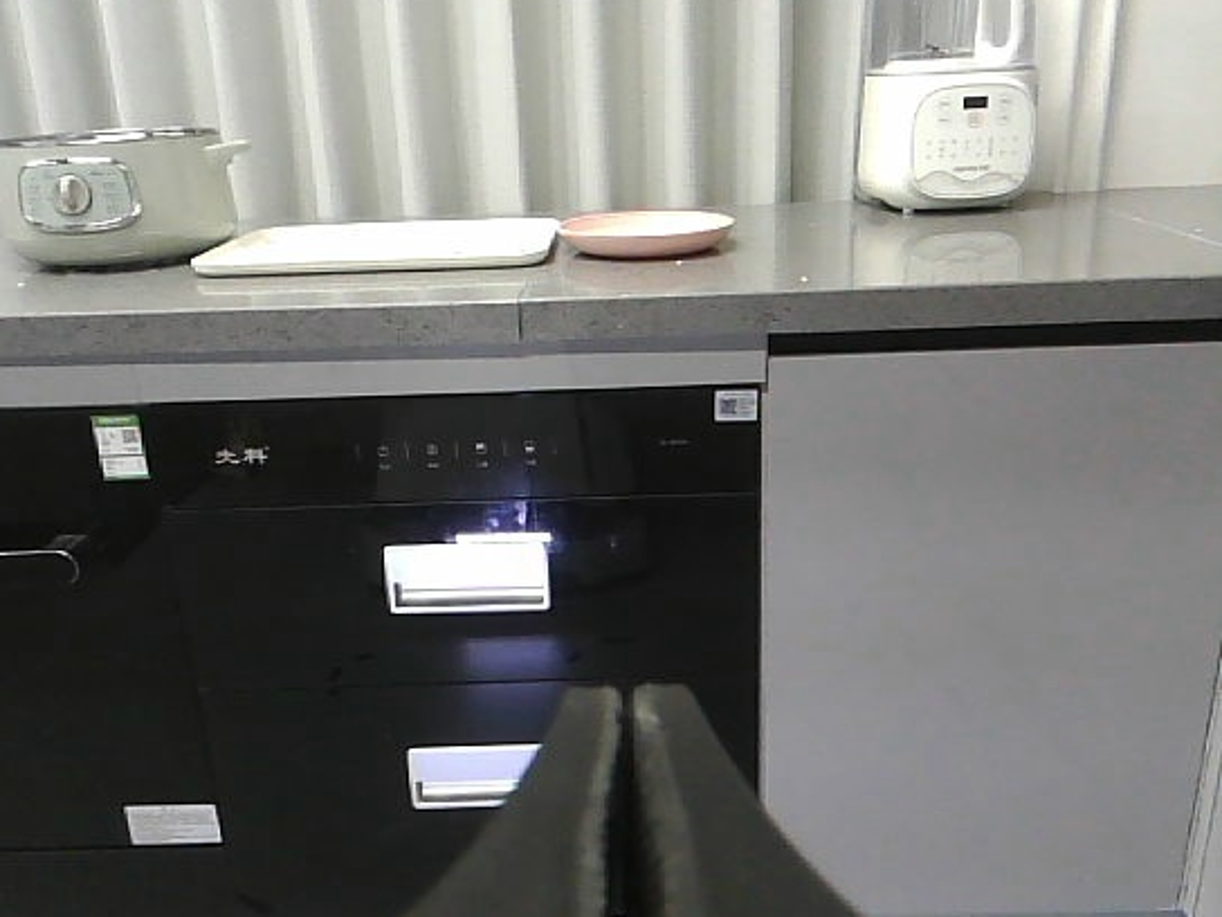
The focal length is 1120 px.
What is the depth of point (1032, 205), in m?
1.421
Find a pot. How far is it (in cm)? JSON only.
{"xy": [93, 198], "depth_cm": 115.4}
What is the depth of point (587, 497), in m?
1.081
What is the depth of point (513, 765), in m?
1.200
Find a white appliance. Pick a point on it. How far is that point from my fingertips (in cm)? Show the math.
Where the fingertips would meet: pixel (629, 772), depth ≈ 12.0 cm
White appliance: pixel (951, 77), depth ≈ 132.6 cm
Ahead = object depth − fingertip depth = 132.6 − 12.0 = 120.6 cm
Right of the fingertips ≈ 38.0 cm
Down from the fingertips ≈ -52.1 cm
Total distance = √(ahead² + right² + down²) = √(120.6² + 38.0² + (-52.1)²) = 136.8 cm
